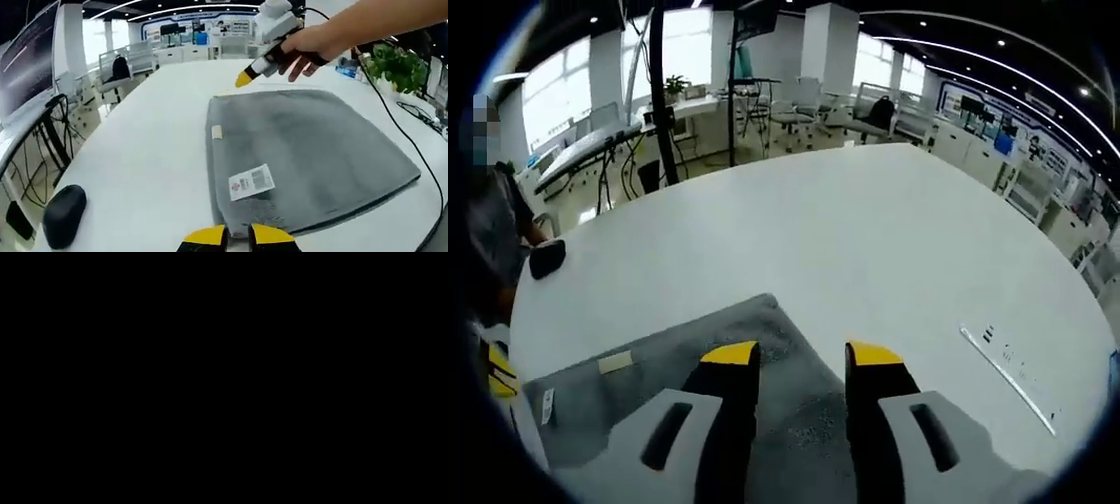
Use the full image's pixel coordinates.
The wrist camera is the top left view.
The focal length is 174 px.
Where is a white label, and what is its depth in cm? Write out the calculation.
Location: (251, 182)
Edge pixels: (230, 190), (270, 175)
Span in pixels = √((270 - 230)² + (190 - 175)²) = 43 px
Physical span ≈ 5.1 cm
Depth = focal length · physical span / span in pixels = 174 · 5.1 / 43 = 20.6 cm
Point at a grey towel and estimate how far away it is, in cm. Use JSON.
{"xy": [316, 152], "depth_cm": 25.3}
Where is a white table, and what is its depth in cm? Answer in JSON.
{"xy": [145, 152], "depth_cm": 24.0}
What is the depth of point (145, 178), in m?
0.198
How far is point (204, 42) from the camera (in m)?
2.923
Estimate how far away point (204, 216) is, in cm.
16.3
